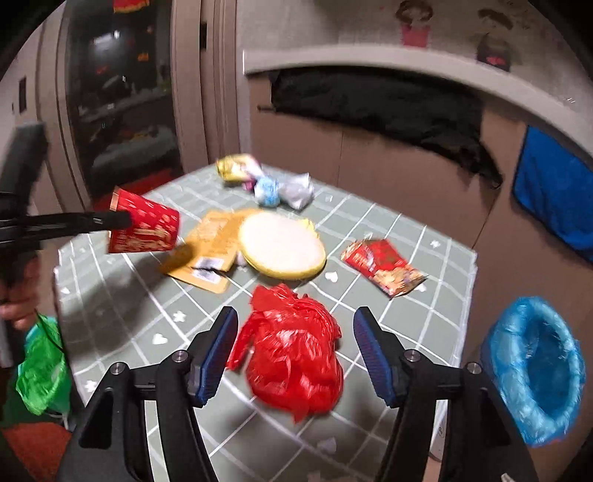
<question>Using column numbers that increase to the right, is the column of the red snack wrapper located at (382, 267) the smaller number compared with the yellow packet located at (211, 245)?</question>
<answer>no</answer>
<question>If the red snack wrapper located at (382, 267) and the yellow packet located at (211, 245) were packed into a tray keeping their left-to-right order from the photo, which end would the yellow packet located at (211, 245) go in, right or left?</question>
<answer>left</answer>
